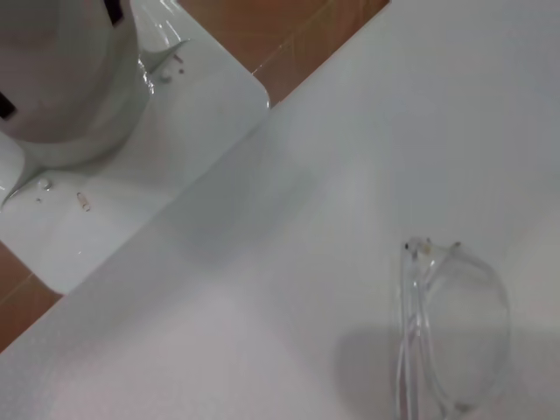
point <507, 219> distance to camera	9 in
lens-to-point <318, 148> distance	8 in
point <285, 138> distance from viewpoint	8 in
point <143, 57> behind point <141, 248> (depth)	20 in
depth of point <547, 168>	9 in
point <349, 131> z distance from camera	9 in
